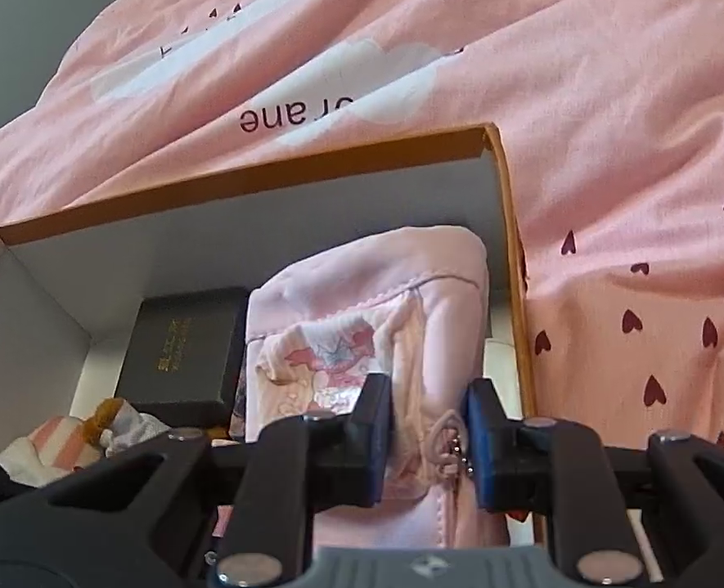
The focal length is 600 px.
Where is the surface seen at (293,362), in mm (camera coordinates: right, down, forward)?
(-18, 18, 160)

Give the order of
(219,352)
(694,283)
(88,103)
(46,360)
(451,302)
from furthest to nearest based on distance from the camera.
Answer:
(88,103) > (46,360) > (219,352) > (694,283) > (451,302)

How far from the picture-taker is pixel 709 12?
0.319 metres

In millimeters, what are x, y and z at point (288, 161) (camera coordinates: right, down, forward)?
(-33, -59, 270)

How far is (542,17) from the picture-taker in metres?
0.355

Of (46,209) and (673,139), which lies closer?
(673,139)

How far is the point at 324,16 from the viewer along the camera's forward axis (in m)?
0.431

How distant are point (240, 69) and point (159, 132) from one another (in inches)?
3.13

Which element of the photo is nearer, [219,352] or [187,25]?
[219,352]

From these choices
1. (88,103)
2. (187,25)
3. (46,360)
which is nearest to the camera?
(46,360)

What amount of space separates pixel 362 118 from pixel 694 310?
0.229 metres

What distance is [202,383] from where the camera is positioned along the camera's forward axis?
312mm

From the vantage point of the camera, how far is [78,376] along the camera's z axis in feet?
1.270

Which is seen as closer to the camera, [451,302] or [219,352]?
[451,302]

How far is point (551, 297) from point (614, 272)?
36 millimetres

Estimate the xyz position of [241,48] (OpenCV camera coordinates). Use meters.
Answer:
(-0.096, -0.186, 0.442)

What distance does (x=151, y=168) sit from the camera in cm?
44.2

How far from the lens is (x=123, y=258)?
0.334m

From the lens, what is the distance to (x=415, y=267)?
153 mm

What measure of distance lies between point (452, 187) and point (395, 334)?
144mm

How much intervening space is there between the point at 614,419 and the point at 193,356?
216 millimetres

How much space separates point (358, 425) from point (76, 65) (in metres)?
0.744

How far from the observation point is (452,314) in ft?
0.467
